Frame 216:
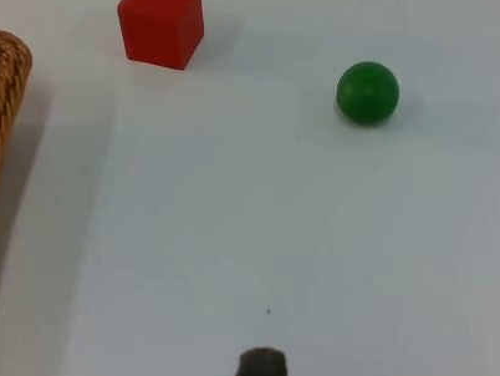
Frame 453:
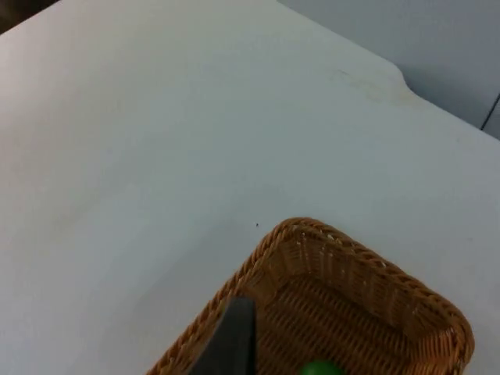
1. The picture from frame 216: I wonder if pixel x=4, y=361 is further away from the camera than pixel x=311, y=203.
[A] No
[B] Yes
[A] No
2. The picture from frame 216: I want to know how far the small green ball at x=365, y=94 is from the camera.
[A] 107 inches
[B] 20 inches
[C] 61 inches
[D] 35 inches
[B] 20 inches
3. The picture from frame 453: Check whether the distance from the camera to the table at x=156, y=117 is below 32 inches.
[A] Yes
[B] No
[A] Yes
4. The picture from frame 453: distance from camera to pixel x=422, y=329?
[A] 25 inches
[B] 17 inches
[B] 17 inches
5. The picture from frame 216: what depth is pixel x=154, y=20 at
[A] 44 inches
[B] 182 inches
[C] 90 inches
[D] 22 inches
[D] 22 inches
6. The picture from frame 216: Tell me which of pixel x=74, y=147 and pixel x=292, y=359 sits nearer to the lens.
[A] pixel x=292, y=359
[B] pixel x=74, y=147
[A] pixel x=292, y=359
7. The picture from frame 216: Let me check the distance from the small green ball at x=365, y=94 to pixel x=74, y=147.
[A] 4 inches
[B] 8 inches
[B] 8 inches
